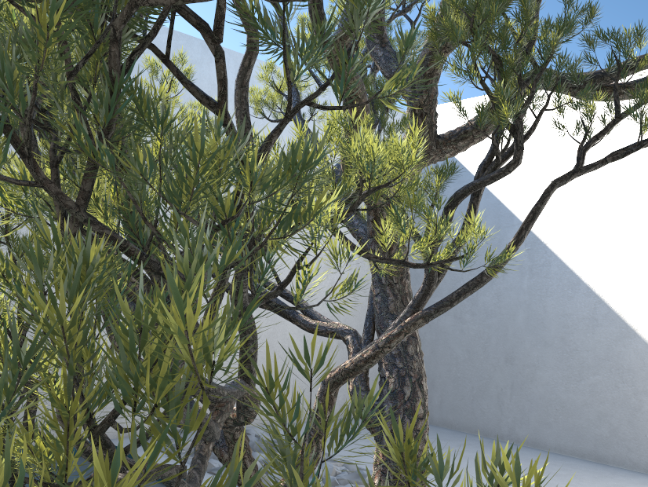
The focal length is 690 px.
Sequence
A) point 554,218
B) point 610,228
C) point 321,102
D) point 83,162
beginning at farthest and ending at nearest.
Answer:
point 321,102 → point 554,218 → point 610,228 → point 83,162

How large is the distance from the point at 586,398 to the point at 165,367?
5075mm

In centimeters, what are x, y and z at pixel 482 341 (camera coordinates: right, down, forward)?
(127, 79, 553)

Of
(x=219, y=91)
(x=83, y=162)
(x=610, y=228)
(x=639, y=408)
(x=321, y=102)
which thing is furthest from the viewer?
(x=321, y=102)

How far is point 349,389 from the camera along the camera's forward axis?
2.01 metres

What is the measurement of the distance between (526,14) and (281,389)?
1.32m

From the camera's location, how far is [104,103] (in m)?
0.46

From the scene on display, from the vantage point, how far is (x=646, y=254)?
4.66 meters

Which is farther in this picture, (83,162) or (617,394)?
(617,394)

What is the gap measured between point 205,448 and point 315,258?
0.45 metres

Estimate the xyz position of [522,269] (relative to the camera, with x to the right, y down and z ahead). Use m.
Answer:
(1.52, 0.20, 5.34)

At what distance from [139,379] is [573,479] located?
4.46 metres

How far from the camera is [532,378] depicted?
5162 mm

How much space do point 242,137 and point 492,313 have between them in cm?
522

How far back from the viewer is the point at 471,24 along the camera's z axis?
1.34 m

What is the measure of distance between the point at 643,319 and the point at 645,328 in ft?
0.21

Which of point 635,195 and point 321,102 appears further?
point 321,102

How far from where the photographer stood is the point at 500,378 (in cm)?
537

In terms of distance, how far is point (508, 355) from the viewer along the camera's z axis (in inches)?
210

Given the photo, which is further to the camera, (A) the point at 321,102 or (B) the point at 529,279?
(A) the point at 321,102

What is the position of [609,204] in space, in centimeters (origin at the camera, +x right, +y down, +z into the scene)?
(200, -27, 489)

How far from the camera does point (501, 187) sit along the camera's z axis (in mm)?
5570

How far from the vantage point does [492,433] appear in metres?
5.36
